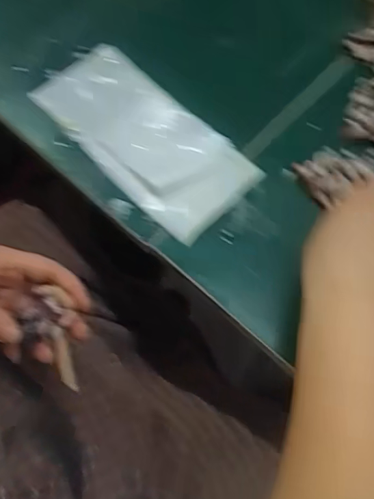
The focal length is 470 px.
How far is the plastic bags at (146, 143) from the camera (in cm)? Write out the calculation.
Opposite edges: (67, 67), (226, 212)
Physical size ≈ 20.4 cm
Size in the image = sqrt((226 - 67)^2 + (212 - 67)^2) = 215 px
Distance from the camera = focal length * physical size / size in the image = 470 * 20.4 / 215 = 44.6 cm
